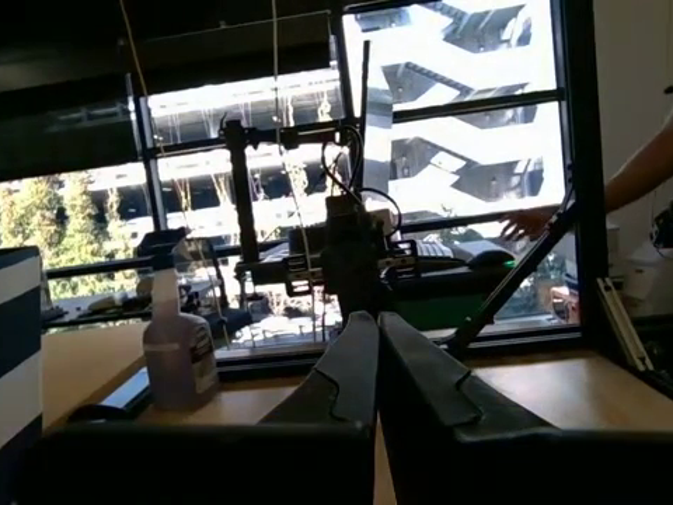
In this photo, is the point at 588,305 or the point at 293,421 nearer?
the point at 293,421

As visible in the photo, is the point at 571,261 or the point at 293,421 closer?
the point at 293,421

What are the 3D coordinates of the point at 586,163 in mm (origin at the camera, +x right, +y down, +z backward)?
(370, -132, -682)

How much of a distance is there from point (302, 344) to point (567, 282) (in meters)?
0.472

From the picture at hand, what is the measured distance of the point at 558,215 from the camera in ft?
2.341

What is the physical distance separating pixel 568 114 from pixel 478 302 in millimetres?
558

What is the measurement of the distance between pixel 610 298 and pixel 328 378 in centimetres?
73.1

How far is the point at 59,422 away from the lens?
2.055ft

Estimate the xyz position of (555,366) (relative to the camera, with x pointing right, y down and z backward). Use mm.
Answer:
(319, 167, -668)

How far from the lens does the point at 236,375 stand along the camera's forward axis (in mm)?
776

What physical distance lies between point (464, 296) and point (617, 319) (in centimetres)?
48.0

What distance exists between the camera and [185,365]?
66.2 centimetres

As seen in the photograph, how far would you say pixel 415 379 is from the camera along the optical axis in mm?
72

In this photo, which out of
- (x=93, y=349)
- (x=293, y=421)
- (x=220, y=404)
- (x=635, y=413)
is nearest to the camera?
(x=293, y=421)

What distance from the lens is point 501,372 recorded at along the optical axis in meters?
0.673

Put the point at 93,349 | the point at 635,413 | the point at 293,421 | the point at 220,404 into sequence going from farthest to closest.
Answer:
the point at 93,349, the point at 220,404, the point at 635,413, the point at 293,421

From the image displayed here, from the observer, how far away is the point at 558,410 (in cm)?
54.9

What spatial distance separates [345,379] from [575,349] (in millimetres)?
757

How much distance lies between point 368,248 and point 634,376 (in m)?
0.401

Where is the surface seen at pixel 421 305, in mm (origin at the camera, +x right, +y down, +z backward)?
(210, 132, -1143)

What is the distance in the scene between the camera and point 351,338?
88mm

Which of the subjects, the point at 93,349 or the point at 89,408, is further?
the point at 93,349

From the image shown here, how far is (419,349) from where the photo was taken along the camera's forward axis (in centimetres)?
8.4
